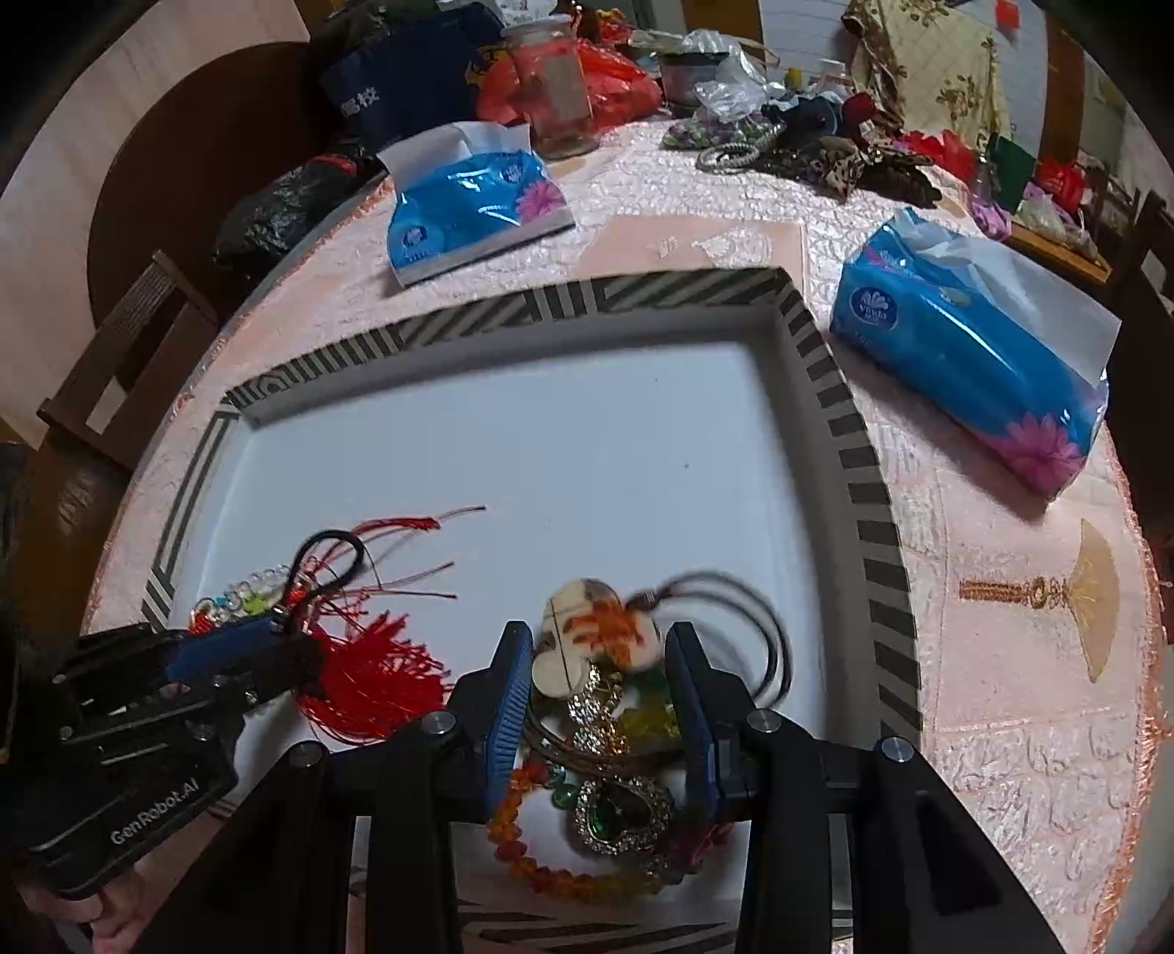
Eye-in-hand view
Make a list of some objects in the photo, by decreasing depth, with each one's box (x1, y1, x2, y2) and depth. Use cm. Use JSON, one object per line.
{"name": "black plastic bag", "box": [213, 140, 380, 292], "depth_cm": 48.0}
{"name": "blue tissue pack", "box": [387, 150, 574, 285], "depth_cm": 24.7}
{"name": "white shallow box", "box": [144, 269, 920, 952], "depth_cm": 17.3}
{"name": "red tassel", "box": [299, 612, 451, 743], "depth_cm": 14.4}
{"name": "green gemstone pendant", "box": [588, 806, 614, 842], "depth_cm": 10.1}

